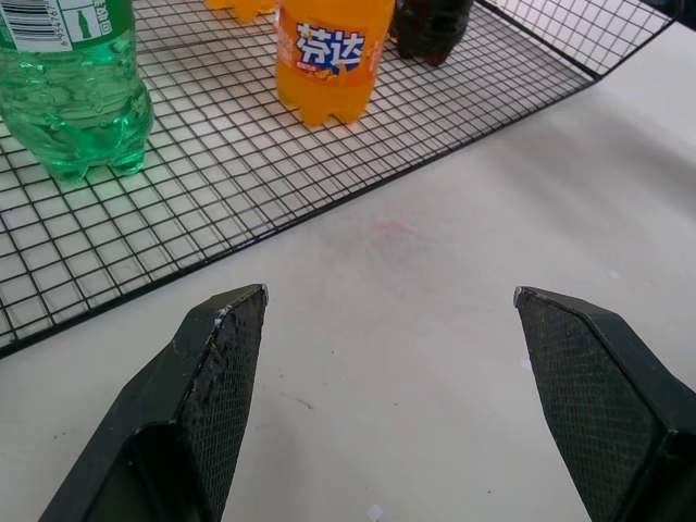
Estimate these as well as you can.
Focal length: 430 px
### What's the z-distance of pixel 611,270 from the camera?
That's 0.251 metres.

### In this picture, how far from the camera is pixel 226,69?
Around 0.298 metres.

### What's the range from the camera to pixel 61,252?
The depth is 0.189 metres.

